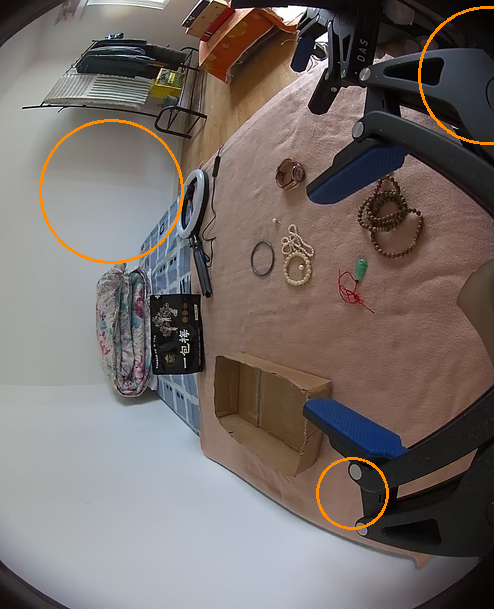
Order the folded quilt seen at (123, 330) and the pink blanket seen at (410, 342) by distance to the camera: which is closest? The pink blanket
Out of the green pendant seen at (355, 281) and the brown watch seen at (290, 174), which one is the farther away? The brown watch
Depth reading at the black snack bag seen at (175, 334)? 658 mm
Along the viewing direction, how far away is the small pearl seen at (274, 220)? 425 mm
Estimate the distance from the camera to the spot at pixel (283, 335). 418 mm
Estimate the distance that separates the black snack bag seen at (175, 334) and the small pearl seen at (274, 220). 421 mm
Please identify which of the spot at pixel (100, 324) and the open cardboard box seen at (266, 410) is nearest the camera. The open cardboard box seen at (266, 410)
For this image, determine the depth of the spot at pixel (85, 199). 1440 mm
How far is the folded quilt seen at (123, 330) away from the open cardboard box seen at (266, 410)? 995 mm
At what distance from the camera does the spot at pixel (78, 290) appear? 1411 mm
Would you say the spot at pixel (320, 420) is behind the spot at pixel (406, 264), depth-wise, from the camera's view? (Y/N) N
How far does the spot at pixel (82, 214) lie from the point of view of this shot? 1433 mm
